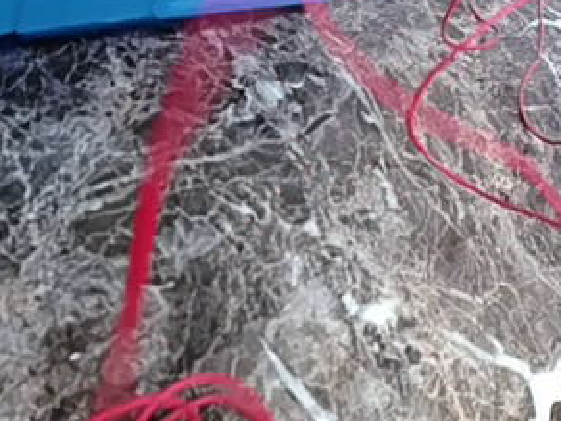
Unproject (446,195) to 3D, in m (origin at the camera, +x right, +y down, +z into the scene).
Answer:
(0.058, -0.004, 0.227)

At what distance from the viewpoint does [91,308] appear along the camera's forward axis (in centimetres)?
14.2

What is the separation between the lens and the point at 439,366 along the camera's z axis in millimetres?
182

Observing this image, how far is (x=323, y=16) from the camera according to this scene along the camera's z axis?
0.840 ft

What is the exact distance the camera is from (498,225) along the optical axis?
9.12 inches

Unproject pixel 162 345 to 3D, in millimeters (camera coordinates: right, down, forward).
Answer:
(-26, 31, 146)

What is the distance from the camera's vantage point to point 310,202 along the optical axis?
19.3 centimetres

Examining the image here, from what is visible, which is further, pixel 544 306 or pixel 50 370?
pixel 544 306

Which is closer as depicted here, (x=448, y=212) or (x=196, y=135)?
(x=196, y=135)

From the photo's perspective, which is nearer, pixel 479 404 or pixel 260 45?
pixel 479 404

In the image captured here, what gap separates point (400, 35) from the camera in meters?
0.277

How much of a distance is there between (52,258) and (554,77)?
0.287m

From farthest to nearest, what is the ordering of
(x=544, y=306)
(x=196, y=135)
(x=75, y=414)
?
1. (x=544, y=306)
2. (x=196, y=135)
3. (x=75, y=414)

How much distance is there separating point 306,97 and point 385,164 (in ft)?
0.114

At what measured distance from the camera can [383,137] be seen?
0.228 metres

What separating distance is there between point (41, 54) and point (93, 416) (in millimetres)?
105

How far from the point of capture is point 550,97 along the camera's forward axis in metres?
0.316

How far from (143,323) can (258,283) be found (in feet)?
0.112

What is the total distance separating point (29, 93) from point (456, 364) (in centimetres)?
14.3

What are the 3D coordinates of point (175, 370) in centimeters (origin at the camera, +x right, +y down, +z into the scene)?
(-2.2, 3.6, 14.4)

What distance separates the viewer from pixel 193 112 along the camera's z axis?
0.192m

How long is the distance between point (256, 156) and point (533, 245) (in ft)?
0.374

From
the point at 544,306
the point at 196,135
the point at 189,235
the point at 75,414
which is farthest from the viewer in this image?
the point at 544,306
